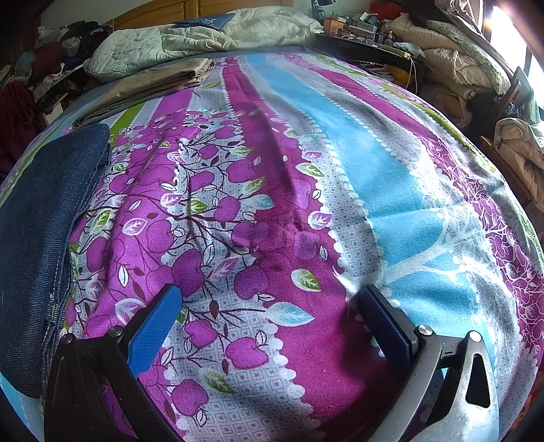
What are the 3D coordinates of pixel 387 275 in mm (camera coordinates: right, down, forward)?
(63, 27, 99)

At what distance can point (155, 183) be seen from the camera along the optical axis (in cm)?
13.3

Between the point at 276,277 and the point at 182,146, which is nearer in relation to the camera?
the point at 276,277

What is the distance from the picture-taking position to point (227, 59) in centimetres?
51.5

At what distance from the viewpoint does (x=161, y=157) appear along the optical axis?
0.495 ft

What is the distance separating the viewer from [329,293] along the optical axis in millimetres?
95

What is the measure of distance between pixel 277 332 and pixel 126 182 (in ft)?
0.529

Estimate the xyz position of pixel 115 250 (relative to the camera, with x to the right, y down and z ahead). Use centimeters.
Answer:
(-9.1, 1.5, 10.0)

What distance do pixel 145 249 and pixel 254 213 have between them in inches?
2.67

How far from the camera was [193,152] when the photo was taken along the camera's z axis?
16.2cm

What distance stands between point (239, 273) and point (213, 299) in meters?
0.018

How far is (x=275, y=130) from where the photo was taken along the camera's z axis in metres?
0.180

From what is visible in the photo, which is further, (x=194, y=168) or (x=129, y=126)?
(x=129, y=126)

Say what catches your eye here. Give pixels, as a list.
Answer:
- cream quilted comforter (163, 47)

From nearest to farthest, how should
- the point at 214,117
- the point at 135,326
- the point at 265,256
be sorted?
the point at 135,326, the point at 265,256, the point at 214,117

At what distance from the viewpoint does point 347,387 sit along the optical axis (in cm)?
6.8

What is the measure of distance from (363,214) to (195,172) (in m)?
0.120

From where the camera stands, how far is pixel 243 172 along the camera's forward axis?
14.3cm
